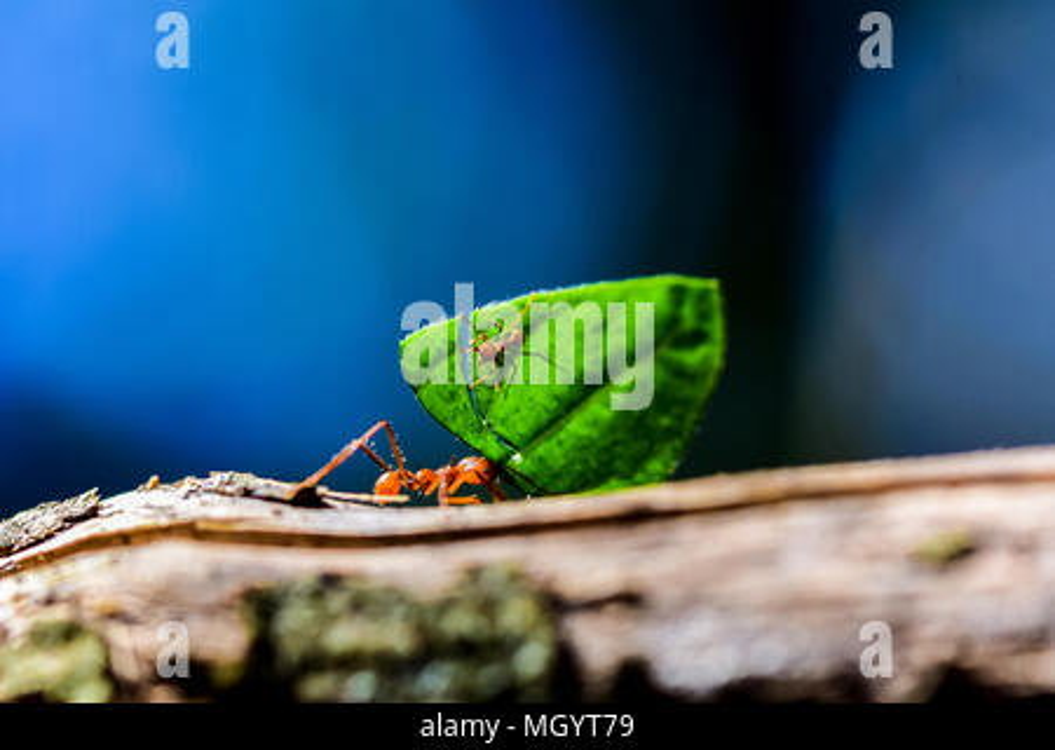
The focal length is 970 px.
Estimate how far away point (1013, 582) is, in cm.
3.3
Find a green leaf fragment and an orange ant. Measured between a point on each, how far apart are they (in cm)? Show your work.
Green leaf fragment: pixel (577, 380), depth ≈ 4.2 cm
Orange ant: pixel (409, 476), depth ≈ 5.3 cm
Gap across the image ≈ 1.0 cm
Depth gap = 5.3 - 4.2 = 1.1 cm
Straight-line distance = sqrt(gap across the image^2 + depth gap^2) = sqrt(1.0^2 + 1.1^2) = 1.5 cm
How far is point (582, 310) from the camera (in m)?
0.040
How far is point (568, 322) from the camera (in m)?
0.041
